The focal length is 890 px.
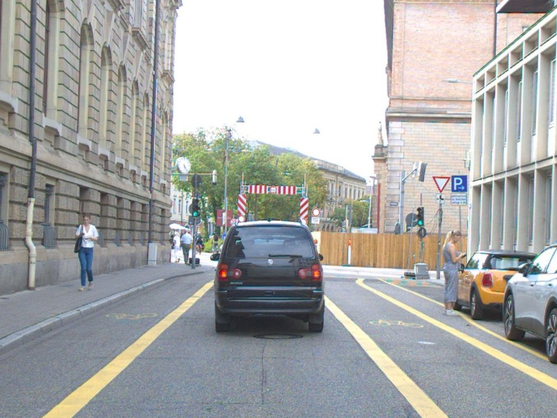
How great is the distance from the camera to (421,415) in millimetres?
7889

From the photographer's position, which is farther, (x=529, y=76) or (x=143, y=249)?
(x=143, y=249)

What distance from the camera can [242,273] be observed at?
532 inches

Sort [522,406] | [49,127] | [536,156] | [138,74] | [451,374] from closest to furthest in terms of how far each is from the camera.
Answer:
[522,406], [451,374], [49,127], [536,156], [138,74]

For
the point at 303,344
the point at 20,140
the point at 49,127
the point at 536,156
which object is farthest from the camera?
the point at 536,156

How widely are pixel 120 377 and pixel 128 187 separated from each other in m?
25.4

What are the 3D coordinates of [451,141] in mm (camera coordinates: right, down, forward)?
(11450, -4280, 59519)

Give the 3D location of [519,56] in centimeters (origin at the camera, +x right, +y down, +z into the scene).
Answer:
(913, -549, 3419)

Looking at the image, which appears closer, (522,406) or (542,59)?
(522,406)

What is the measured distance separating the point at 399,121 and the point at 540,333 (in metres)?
47.2

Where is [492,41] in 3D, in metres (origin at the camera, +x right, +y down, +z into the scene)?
(14.17, -10.59, 59.70)

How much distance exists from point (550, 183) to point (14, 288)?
18.4 m

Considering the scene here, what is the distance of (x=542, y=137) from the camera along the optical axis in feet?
99.3

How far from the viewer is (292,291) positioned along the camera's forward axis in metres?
13.5

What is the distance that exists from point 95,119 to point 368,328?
15890 mm

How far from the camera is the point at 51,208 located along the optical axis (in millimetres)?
23886

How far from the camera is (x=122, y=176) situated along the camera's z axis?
34687 millimetres

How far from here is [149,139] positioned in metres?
41.6

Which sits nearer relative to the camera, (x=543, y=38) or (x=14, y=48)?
(x=14, y=48)

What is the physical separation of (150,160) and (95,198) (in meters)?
13.6

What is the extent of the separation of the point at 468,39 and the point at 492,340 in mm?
48010

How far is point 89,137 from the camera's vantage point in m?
28.4

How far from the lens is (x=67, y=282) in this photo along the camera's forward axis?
24.5 m
